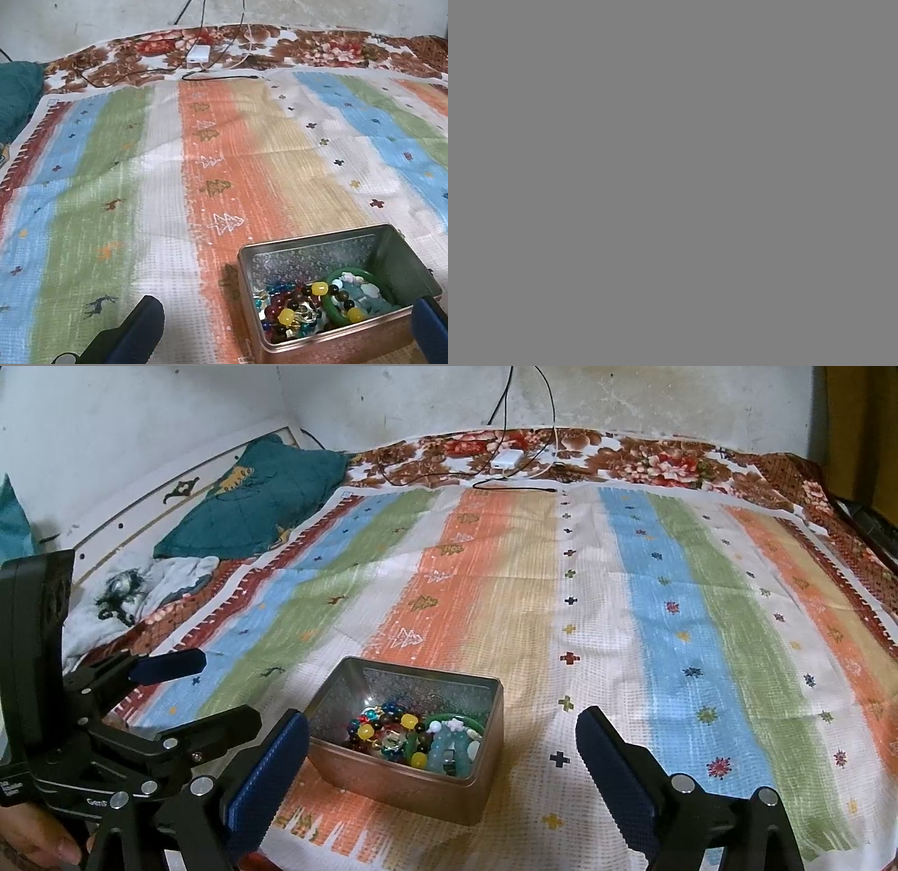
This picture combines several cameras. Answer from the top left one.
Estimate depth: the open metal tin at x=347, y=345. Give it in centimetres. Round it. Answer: Roughly 17 centimetres
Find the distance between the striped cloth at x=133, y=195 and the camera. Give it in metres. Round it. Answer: Roughly 0.40 metres
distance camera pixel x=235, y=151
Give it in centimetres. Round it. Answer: Roughly 48 centimetres
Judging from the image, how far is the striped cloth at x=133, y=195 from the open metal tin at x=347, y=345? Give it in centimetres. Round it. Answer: Roughly 32 centimetres
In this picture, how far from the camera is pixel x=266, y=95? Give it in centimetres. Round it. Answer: Roughly 68 centimetres
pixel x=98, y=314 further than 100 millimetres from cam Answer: Yes
